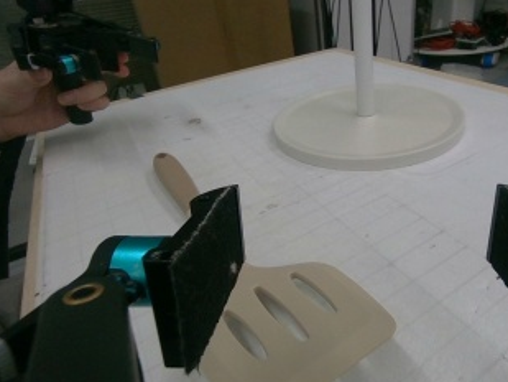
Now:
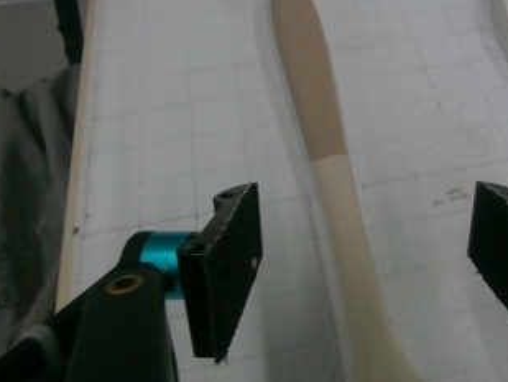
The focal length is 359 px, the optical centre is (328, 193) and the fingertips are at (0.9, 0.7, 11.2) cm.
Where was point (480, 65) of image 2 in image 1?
[275, 161]
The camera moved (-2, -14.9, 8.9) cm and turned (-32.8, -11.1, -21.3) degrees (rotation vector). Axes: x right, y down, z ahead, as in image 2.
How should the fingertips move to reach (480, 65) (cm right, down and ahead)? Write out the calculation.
Same point in image 1: (275, 161)
Lens distortion: small
Without the rotation = (275, 161) rotated by (32.8, 11.1, 21.3) degrees = (406, -89)
Shift in y = -89 − 65 = -154 px
Pixels from centre = -89 − 193 = -282 px
Depth = (focal length × move down − pixels from centre × move ahead) / shift = (359 × (-14.9) − (-282) × 8.9) / (-154) = (-5349.1 − (-2509.8)) / (-154) = -2839.3 / (-154) = 18.4 cm
Right of the camera = (x − centre x) × depth / focal length = (480 − 328) × 18.4 / 359 = 7.8 cm
Down from the camera = (y − centre y) × depth / focal length = (65 − 193) × 18.4 / 359 = -6.6 cm
Offset = (right, down, depth) − fingertips = (7.8, -6.6, 18.4) − (0.9, 0.7, 11.2) = (6.9, -7.3, 7.2) cm
Would the fingertips close on that exact spot? no
